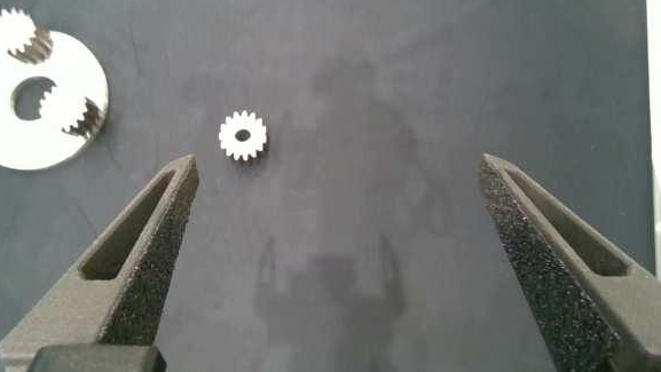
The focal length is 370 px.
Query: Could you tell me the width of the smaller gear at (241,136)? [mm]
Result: 42 mm
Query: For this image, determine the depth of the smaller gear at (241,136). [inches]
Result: 13.2 in
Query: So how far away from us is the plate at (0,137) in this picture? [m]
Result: 0.352 m
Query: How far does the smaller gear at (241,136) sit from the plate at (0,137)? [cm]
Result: 23.4 cm
